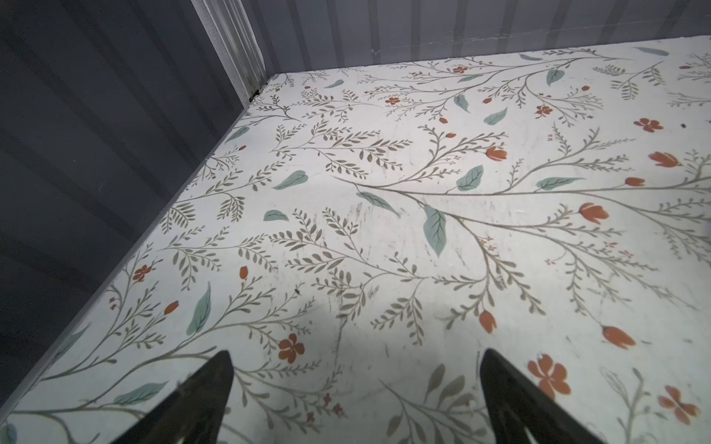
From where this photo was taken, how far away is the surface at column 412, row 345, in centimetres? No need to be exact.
13 cm

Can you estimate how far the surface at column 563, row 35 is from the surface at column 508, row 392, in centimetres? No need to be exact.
42 cm

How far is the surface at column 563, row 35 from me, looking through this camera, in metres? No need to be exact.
0.31 m

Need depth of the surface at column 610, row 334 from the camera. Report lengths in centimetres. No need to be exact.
12 cm

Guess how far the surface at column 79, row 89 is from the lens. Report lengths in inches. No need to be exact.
9 in

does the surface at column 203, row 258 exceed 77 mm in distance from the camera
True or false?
true

